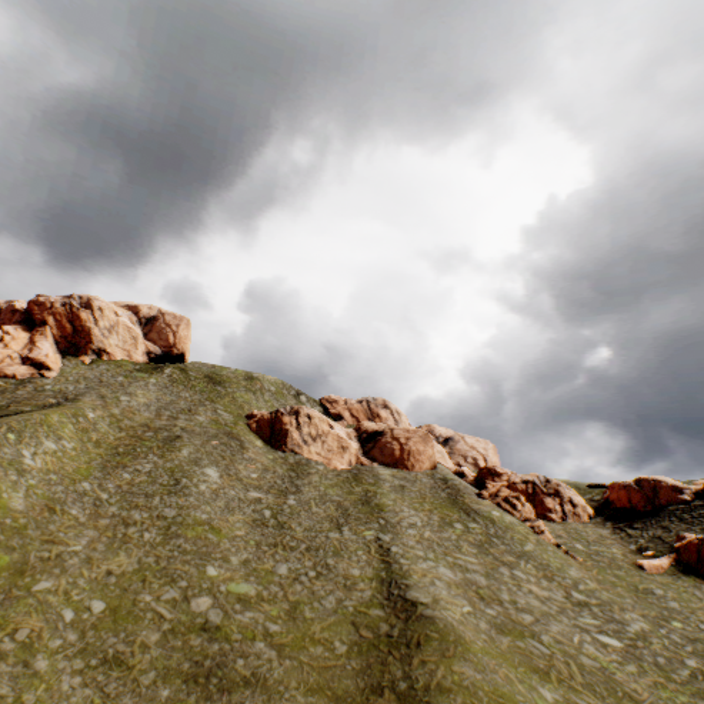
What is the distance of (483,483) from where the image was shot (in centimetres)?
5625

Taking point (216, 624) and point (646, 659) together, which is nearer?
point (216, 624)

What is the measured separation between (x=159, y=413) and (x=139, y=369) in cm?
1656

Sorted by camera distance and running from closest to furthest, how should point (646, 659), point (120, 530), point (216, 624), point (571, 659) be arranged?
point (216, 624) → point (571, 659) → point (646, 659) → point (120, 530)

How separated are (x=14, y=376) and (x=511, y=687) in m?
64.4

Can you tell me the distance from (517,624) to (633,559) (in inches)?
872

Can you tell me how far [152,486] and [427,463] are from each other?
107ft

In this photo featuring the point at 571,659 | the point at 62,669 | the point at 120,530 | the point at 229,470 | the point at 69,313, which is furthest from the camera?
the point at 69,313

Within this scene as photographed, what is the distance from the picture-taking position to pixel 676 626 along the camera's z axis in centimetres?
3206

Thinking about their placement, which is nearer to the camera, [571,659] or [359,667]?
[359,667]

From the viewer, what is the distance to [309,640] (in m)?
24.0

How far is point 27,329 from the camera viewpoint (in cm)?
6530

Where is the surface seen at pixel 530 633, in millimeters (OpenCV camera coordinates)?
(10307, 16639, 27530)

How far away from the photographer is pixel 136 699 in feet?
62.4

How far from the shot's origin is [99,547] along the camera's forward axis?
28.9 metres

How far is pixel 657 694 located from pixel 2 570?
3614 centimetres

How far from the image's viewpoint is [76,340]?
67591mm

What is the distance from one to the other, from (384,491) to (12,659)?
32.8 meters

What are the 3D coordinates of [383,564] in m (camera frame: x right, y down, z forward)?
(2.04, 15.11, 32.16)

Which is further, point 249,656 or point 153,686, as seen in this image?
point 249,656

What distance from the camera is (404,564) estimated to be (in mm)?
32359

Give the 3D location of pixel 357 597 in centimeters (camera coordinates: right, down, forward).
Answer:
(22, 1548, 2839)

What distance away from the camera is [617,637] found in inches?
1168
